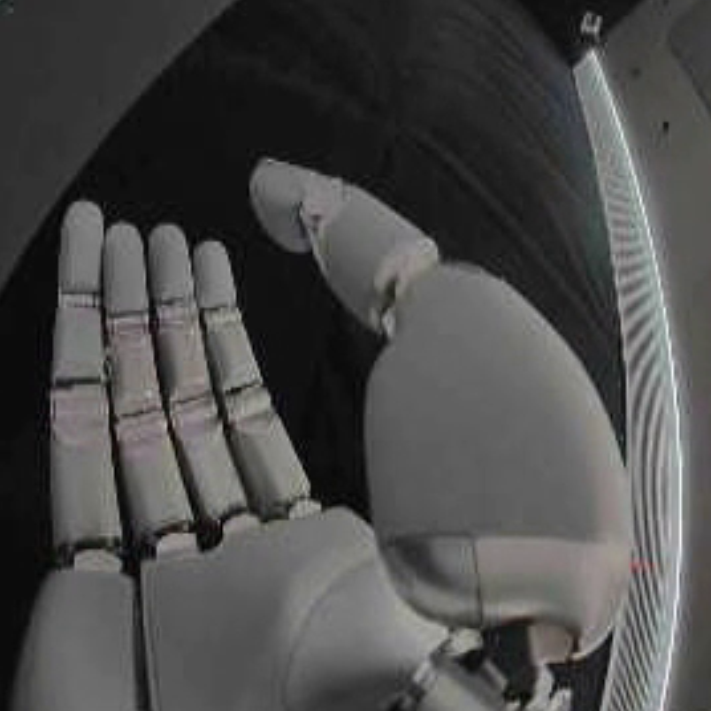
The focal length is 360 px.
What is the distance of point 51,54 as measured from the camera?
0.142 metres

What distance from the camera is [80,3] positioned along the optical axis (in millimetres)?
140

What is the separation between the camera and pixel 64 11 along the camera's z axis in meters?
0.130

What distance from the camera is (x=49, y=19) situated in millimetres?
122

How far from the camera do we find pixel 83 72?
0.608 ft

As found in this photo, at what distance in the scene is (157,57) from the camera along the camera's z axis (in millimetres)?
286

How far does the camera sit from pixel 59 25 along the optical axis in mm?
133
